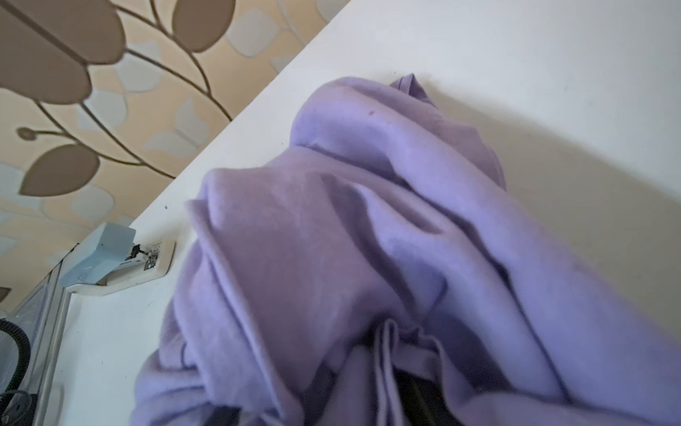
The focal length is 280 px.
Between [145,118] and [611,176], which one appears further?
[145,118]

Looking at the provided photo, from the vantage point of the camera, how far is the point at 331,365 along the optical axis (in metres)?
0.08

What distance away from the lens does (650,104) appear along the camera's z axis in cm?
13.1

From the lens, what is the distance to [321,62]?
276mm

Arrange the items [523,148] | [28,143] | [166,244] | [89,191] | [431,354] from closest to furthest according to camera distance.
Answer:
[431,354]
[523,148]
[166,244]
[28,143]
[89,191]

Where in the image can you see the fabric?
[355, 232]

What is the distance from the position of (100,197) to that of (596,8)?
59.0cm

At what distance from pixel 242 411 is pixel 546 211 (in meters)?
0.14

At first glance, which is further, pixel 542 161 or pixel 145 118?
pixel 145 118

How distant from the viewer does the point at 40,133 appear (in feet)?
1.11

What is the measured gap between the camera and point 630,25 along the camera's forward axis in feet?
0.49

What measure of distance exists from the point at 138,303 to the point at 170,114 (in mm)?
249

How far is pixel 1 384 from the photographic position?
0.33m

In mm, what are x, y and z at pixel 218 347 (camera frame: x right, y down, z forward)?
(-33, 34, 72)

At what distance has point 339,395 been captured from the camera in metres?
0.08

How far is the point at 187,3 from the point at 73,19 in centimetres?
12.0

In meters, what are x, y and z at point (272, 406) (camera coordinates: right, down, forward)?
(-0.017, 0.046, 0.068)

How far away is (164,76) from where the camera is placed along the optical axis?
35.8cm
